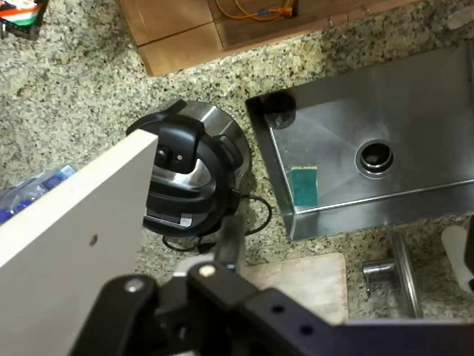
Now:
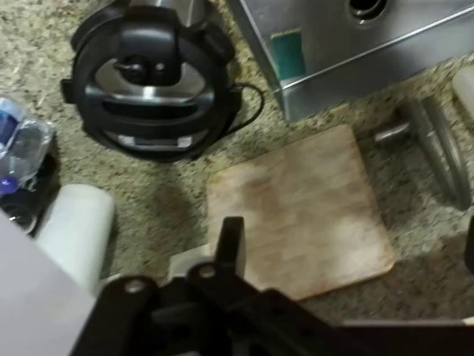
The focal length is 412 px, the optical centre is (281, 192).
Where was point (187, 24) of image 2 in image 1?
[211, 135]
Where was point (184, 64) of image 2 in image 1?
[198, 160]
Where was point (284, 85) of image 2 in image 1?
[297, 210]
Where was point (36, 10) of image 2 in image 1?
[115, 109]
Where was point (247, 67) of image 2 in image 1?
[261, 184]
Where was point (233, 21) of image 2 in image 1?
[257, 146]
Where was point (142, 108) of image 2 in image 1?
[157, 184]
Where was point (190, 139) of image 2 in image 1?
[190, 220]
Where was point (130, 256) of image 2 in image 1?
hidden
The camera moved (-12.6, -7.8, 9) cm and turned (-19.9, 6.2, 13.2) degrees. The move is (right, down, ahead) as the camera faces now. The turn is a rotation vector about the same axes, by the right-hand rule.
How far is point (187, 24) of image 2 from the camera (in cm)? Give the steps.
Match in image 1: (211, 135)
Lens distortion: small
Corrected for the turn = (211, 135) rotated by (19.9, -6.2, -13.2) degrees = (122, -1)
Parallax in x = 122 − 187 = -65 px
Pixels from centre = 122 − 281 = -159 px
Depth = (focal length × move right − pixels from centre × move ahead) ÷ parallax = (412 × (-12.6) − (-159) × 9) ÷ (-65) = (-5191.2 − (-1431)) ÷ (-65) = -3760.2 ÷ (-65) = 57.8 cm
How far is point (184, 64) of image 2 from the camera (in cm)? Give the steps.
Match in image 1: (198, 160)
Lens distortion: small
Corrected for the turn = (198, 160) rotated by (19.9, -6.2, -13.2) degrees = (117, 32)
Parallax in x = 117 − 184 = -67 px
Pixels from centre = 117 − 281 = -164 px
Depth = (focal length × move right − pixels from centre × move ahead) ÷ parallax = (412 × (-12.6) − (-164) × 9) ÷ (-67) = (-5191.2 − (-1476)) ÷ (-67) = -3715.2 ÷ (-67) = 55.5 cm
